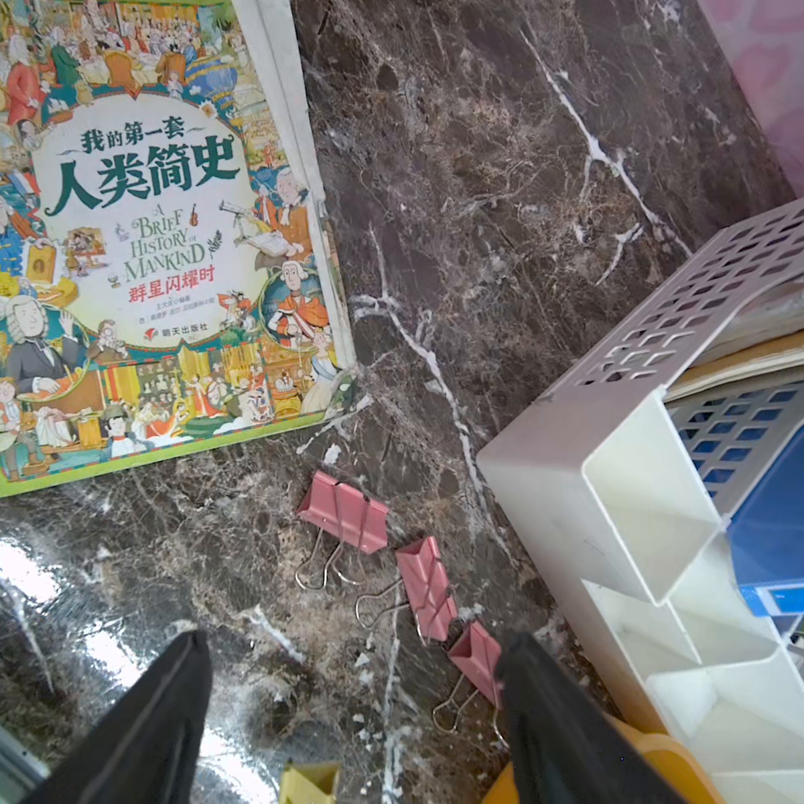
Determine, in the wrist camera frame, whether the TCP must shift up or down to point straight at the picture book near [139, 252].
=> up
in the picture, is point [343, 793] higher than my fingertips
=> no
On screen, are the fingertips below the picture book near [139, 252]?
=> yes
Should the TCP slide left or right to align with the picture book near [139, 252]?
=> left
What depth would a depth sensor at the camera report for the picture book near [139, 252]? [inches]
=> 9.3
